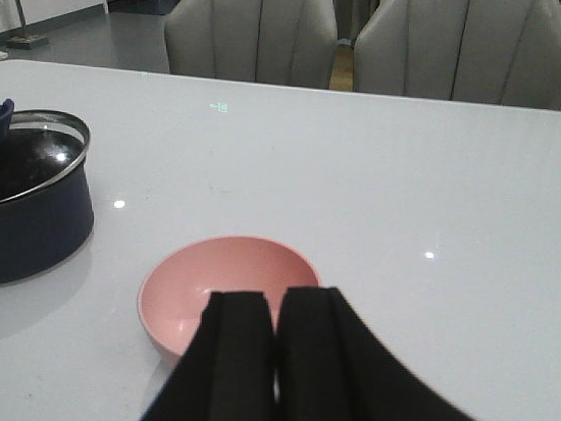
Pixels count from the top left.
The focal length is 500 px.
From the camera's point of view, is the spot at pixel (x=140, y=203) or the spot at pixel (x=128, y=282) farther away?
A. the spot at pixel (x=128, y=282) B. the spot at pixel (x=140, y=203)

B. the spot at pixel (x=140, y=203)

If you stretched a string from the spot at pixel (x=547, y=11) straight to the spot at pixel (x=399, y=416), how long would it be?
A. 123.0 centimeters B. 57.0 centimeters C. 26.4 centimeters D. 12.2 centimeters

A. 123.0 centimeters

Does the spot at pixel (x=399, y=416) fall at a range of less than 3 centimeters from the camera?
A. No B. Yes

A. No

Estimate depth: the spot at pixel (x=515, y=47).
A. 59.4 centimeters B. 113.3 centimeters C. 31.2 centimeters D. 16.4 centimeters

B. 113.3 centimeters

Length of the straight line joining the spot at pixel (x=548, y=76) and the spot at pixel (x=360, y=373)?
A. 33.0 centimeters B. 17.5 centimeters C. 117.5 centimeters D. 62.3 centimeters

C. 117.5 centimeters

